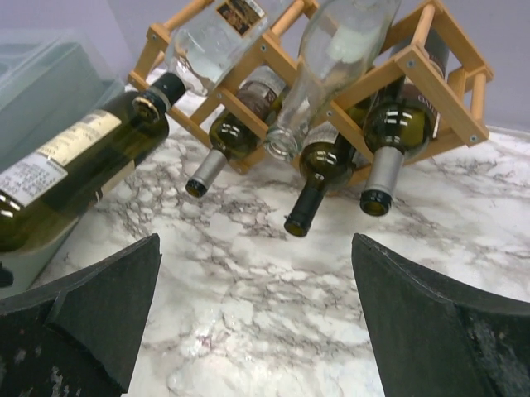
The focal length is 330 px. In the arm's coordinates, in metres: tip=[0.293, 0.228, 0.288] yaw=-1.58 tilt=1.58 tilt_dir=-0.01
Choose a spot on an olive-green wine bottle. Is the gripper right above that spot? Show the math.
Olive-green wine bottle: pixel (50, 188)
Where the gripper would land: (295, 379)
Gap right in the picture ≈ -0.198 m
Gap up in the picture ≈ 0.117 m
Picture right, in the arm's axes = (cos(yaw), sin(yaw)) = (cos(-1.58), sin(-1.58)) = (-0.009, -1.000)
Picture up, in the arm's axes = (-sin(yaw), cos(yaw)) = (1.000, -0.009)
Move = gap right × picture right + gap up × picture up = -0.198 × (-0.009, -1.000) + 0.117 × (1.000, -0.009) = (0.119, 0.197) m
Target = tip + move = (0.293, 0.228) + (0.119, 0.197) = (0.412, 0.425) m
Distance to move = √(0.119² + 0.197²) = 0.230 m
Lined up (within 0.02 m)? 0.230 ≥ 0.02, so no
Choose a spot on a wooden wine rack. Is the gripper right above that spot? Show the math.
Wooden wine rack: pixel (462, 127)
Where the gripper would land: (295, 379)
Gap right in the picture ≈ 0.192 m
Gap up in the picture ≈ 0.183 m
Picture right, in the arm's axes = (cos(yaw), sin(yaw)) = (cos(-1.58), sin(-1.58)) = (-0.009, -1.000)
Picture up, in the arm's axes = (-sin(yaw), cos(yaw)) = (1.000, -0.009)
Move = gap right × picture right + gap up × picture up = 0.192 × (-0.009, -1.000) + 0.183 × (1.000, -0.009) = (0.181, -0.194) m
Target = tip + move = (0.293, 0.228) + (0.181, -0.194) = (0.474, 0.034) m
Distance to move = √(0.181² + (-0.194)²) = 0.265 m
Lined up (within 0.02 m)? 0.265 ≥ 0.02, so no
